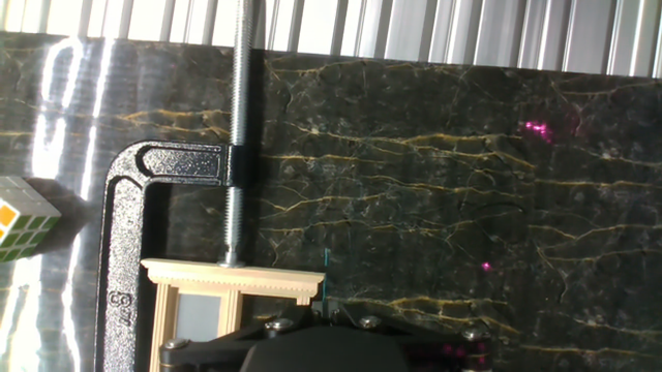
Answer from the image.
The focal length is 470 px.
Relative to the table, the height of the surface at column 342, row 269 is 0 centimetres.
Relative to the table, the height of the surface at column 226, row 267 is 2 centimetres.
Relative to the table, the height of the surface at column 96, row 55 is 0 centimetres.
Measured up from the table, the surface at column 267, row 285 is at 2 centimetres.
